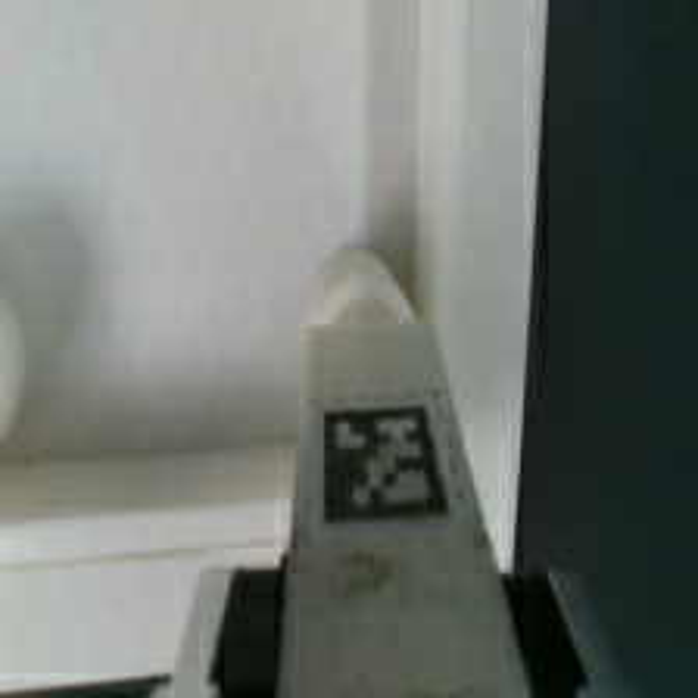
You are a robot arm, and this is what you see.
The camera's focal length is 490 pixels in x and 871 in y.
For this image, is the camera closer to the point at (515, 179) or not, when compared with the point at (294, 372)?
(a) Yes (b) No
a
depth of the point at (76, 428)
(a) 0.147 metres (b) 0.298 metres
a
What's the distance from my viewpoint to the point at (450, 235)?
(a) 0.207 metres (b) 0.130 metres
b
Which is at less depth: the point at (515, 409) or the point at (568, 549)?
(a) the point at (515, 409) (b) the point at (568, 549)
a
